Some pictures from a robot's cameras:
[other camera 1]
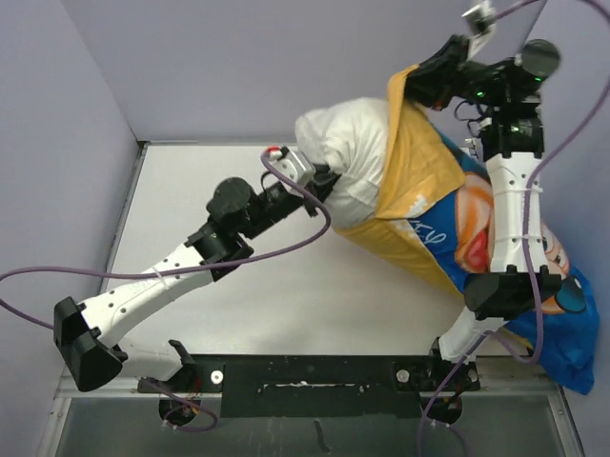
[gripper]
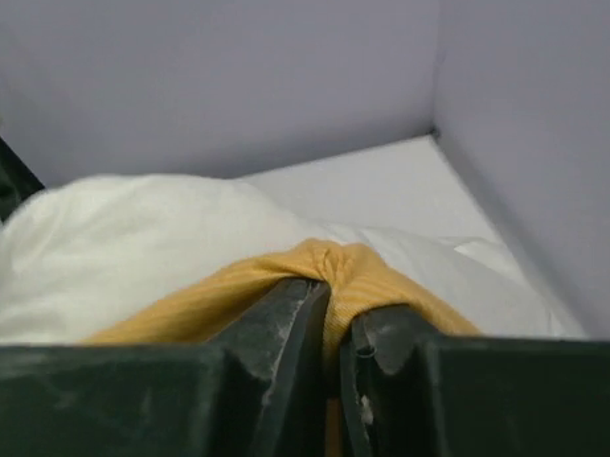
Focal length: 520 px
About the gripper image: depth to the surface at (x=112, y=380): 3.2 cm
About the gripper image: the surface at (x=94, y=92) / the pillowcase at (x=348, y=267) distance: 84.1 cm
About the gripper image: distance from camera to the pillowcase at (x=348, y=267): 11.7 cm
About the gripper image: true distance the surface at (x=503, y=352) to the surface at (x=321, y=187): 93.3 cm
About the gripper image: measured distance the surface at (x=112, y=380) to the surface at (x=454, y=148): 102.3 cm
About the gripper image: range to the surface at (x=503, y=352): 3.2 cm
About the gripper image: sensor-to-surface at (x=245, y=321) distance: 8.9 cm
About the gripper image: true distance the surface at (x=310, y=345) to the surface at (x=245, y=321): 1.5 cm
